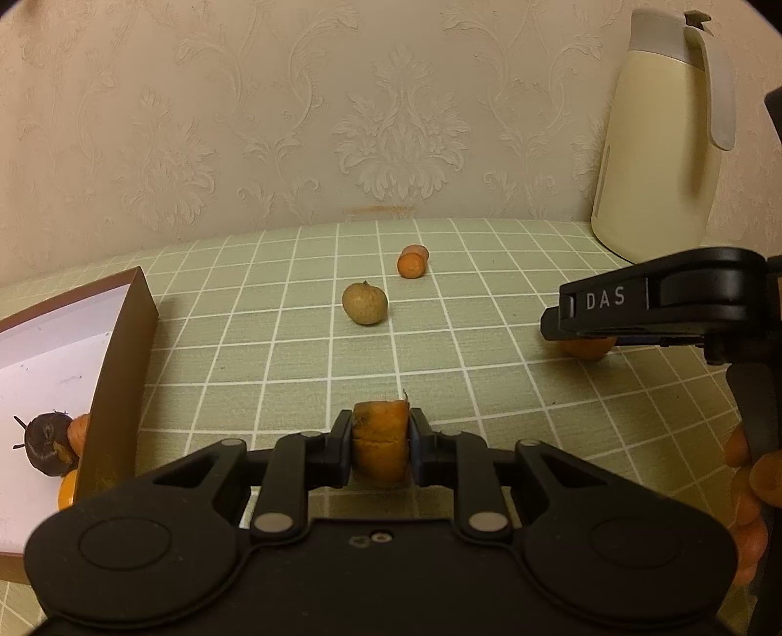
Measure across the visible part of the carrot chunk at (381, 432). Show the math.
True size ≈ 3.1 cm
Edge pixels: (381, 400), (381, 485)
Apparent size = 485 − 400 = 85 px
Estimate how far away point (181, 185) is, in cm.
32.8
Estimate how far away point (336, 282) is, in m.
0.272
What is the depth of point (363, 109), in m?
0.306
